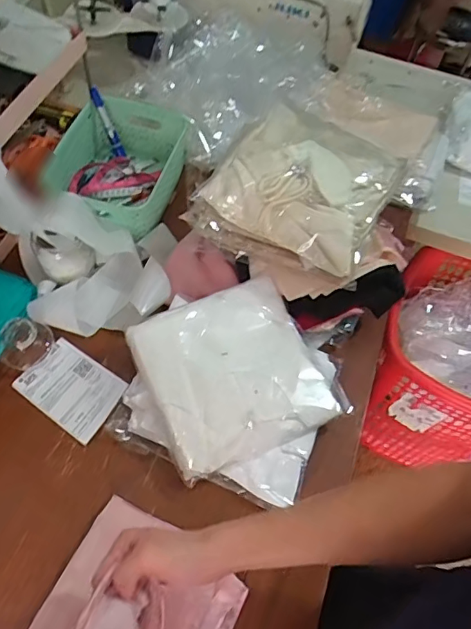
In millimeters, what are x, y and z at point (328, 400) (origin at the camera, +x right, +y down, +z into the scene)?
(130, 120, 702)

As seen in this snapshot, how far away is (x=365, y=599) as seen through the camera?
0.516 meters

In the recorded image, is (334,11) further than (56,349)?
Yes

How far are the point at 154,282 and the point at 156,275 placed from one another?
0.012 meters

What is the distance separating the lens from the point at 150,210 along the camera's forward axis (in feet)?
2.798

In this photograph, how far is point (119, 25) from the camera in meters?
1.050

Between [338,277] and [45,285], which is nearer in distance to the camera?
[338,277]

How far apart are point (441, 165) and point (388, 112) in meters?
0.190

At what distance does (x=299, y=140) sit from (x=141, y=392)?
443 mm

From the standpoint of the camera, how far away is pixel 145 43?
1163 millimetres

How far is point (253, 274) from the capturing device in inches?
30.67

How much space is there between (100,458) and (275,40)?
0.912 m

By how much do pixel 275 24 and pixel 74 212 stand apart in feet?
2.045

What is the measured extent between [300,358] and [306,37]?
2.402 ft

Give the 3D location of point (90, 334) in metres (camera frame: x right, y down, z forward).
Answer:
(-0.226, 0.031, 0.773)

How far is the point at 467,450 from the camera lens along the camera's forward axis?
127.0 centimetres

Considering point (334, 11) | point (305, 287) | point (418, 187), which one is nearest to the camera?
point (305, 287)

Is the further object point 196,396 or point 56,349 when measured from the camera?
point 56,349

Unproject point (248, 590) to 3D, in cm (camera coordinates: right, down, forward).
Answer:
(1.5, 33.4, 60.0)

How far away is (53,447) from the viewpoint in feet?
2.215

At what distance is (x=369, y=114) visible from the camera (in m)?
0.973

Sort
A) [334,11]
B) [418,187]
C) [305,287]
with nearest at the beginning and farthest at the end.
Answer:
[305,287], [418,187], [334,11]

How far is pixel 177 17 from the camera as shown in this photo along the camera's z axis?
3.331 ft
